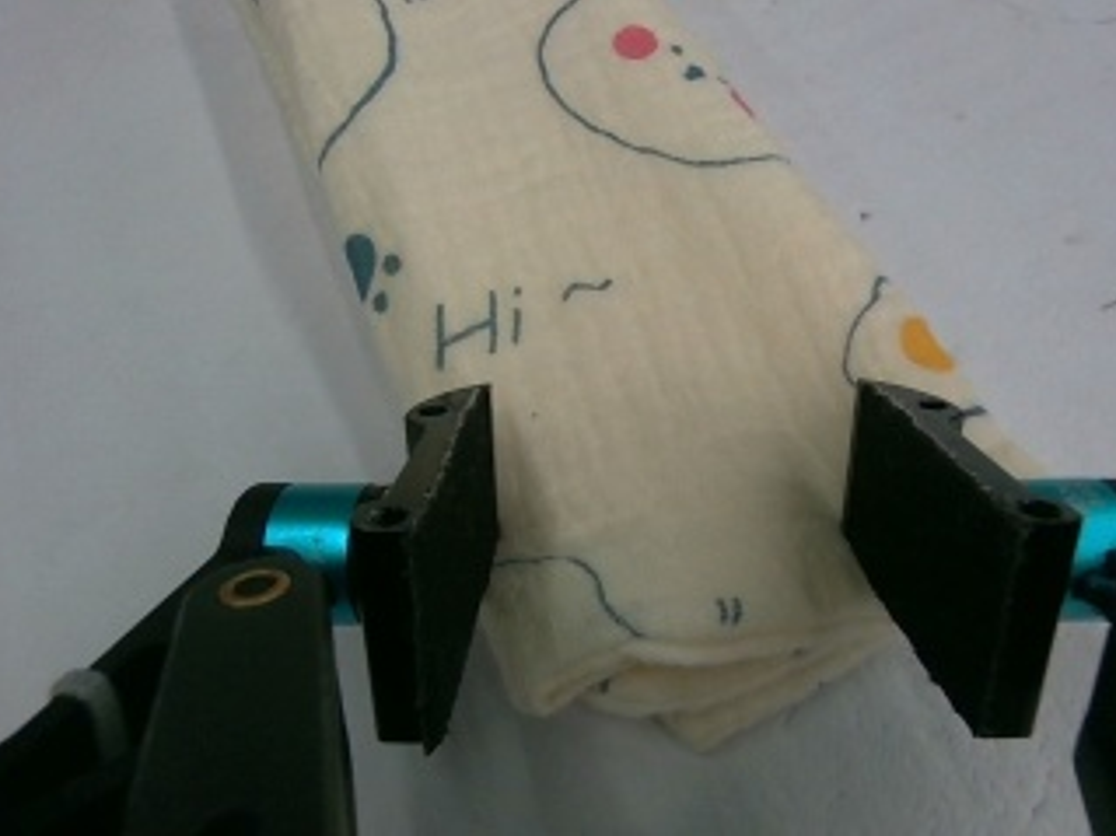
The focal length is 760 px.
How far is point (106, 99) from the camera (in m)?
0.156
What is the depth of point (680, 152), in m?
0.129
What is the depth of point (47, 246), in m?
0.138
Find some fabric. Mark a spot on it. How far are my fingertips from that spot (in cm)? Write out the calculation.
Where the fingertips would meet: pixel (653, 459), depth ~ 11.2 cm
Fabric: pixel (603, 260), depth ~ 11.8 cm
Forward = object depth - fingertip depth = 11.8 - 11.2 = 0.6 cm
Right of the fingertips ~ -0.7 cm
Down from the fingertips ~ -3.0 cm
Distance = sqrt(forward**2 + right**2 + down**2) = sqrt(0.6**2 + (-0.7)**2 + (-3.0)**2) = 3.1 cm
